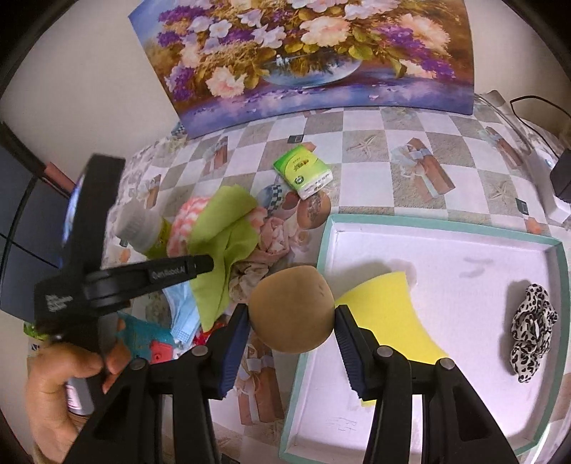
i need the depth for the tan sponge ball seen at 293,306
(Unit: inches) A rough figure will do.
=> around 4 inches
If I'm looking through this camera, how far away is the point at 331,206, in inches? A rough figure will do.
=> around 9 inches
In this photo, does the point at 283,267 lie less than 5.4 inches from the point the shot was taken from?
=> no
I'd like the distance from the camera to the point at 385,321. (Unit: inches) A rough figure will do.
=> around 6 inches
